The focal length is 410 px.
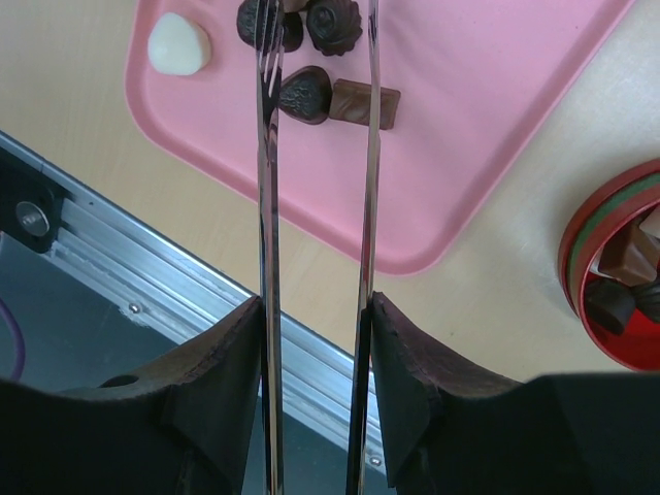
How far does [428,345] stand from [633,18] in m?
0.189

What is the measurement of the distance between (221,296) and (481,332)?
0.624 ft

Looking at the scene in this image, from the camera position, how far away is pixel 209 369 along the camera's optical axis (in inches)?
3.17

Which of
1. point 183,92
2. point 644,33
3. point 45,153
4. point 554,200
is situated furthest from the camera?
point 45,153

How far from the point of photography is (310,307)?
295 mm

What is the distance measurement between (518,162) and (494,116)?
0.029 metres

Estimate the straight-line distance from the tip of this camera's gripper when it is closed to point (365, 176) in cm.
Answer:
11.4

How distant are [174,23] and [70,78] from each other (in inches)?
4.11

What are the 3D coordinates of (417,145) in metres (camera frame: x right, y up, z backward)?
(0.047, 0.058, -0.225)

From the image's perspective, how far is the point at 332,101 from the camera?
212 mm

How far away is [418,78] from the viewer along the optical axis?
21.1cm

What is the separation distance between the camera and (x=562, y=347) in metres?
0.256

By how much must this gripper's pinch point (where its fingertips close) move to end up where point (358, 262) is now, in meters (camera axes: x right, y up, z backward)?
(0.022, 0.011, -0.119)

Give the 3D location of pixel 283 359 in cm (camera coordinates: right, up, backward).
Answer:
(-3.9, -8.7, -32.5)

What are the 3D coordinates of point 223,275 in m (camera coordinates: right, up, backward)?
(-0.081, -0.019, -0.306)

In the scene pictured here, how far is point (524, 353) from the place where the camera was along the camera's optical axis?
265 millimetres

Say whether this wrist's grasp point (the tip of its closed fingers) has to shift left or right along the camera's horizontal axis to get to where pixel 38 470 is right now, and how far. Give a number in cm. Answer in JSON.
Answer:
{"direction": "left", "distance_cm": 2.0}

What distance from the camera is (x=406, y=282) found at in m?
0.266

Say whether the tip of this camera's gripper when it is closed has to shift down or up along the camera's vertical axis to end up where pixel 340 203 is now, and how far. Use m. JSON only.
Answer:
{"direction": "up", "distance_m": 0.048}

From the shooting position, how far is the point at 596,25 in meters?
0.182

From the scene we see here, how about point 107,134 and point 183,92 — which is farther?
point 107,134

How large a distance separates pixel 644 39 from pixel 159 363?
0.768 feet

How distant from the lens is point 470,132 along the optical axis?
0.706 ft

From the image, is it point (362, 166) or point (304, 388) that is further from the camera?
point (304, 388)

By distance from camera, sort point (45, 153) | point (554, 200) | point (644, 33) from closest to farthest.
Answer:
point (644, 33) < point (554, 200) < point (45, 153)

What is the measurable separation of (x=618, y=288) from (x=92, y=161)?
34.5 centimetres

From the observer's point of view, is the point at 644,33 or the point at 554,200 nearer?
the point at 644,33
